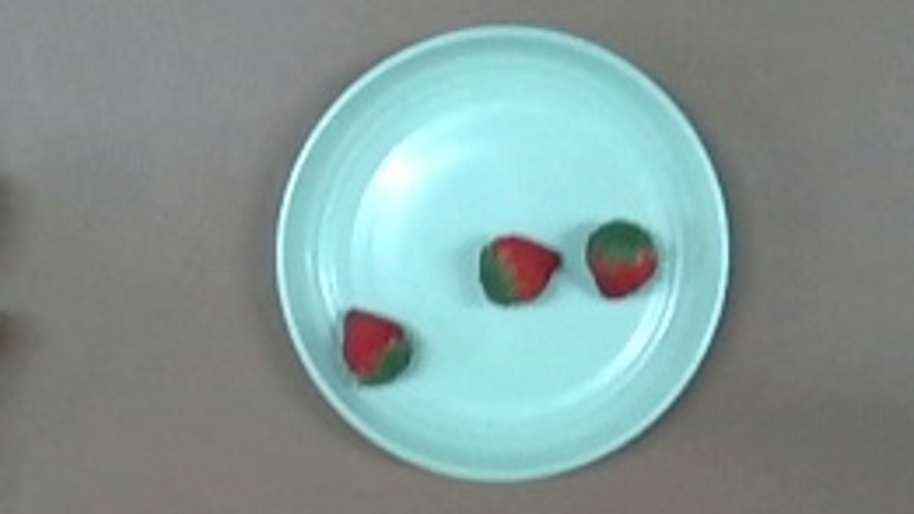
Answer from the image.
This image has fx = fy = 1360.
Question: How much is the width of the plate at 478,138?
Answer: around 19.8 cm

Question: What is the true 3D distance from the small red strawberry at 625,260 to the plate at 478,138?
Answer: around 8.8 cm

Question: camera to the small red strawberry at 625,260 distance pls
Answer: around 59.4 cm

